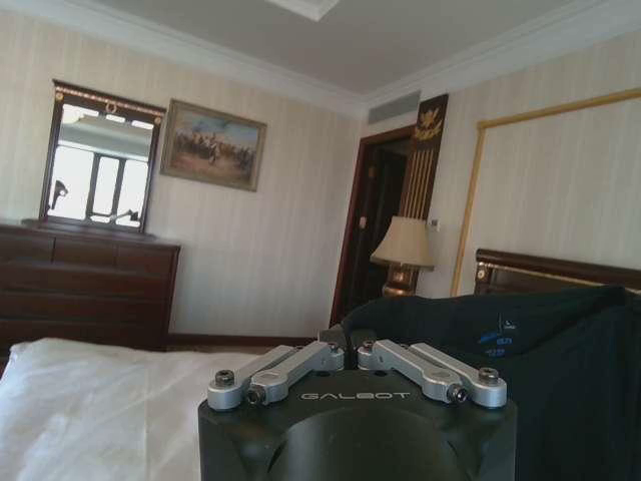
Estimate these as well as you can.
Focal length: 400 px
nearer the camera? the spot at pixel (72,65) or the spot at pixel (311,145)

spot at pixel (72,65)

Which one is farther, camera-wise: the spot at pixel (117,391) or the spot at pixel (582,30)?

spot at pixel (582,30)

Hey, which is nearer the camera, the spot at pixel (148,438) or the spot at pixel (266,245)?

spot at pixel (148,438)

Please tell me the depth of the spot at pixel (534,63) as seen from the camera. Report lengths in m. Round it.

2.2

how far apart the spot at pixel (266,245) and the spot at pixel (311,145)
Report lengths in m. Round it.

1.0

